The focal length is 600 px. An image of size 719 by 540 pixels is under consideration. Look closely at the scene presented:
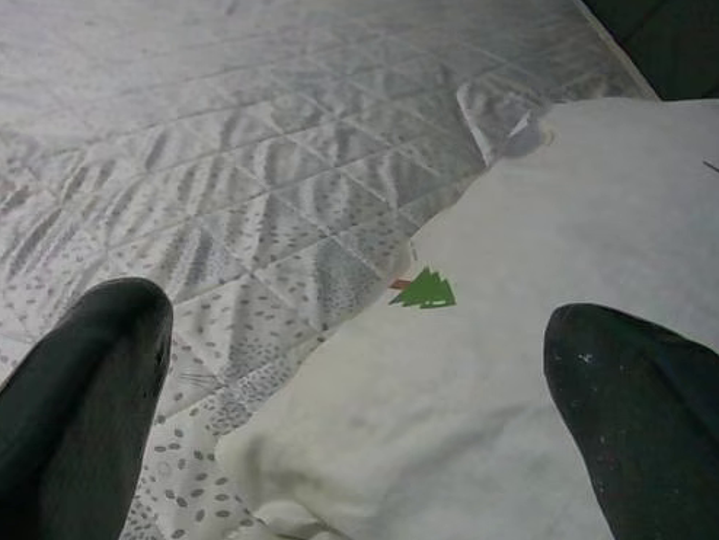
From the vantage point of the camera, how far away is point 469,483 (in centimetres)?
29.9

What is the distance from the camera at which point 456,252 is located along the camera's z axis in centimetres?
40.9

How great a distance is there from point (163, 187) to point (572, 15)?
0.953m

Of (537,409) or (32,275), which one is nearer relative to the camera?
(537,409)

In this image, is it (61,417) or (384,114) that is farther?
(384,114)

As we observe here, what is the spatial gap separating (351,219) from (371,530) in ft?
1.284

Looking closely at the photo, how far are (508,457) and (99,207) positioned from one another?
49.1cm

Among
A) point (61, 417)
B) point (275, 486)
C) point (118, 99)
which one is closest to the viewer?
point (61, 417)

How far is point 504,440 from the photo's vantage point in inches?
11.95

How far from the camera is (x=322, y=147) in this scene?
75.1cm

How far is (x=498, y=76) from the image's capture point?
980 millimetres

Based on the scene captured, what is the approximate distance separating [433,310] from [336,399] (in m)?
0.080

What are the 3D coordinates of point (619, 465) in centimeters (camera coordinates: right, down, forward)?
(3.6, 2.7, 8.3)

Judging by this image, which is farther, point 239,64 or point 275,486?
point 239,64

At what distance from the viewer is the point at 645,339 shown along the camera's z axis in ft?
0.270

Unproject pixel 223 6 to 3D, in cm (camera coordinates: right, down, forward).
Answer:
(-24.9, -48.0, 107.8)

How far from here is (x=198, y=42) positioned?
0.946 meters

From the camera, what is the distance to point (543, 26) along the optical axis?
1.158m

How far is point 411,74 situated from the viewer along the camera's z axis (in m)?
0.949

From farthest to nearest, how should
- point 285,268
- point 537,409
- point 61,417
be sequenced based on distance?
point 285,268 → point 537,409 → point 61,417

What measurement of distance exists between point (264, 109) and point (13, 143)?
314 mm

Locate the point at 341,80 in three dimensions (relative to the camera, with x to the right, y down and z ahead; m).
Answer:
(-0.029, -0.285, 0.902)

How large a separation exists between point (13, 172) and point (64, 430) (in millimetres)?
687
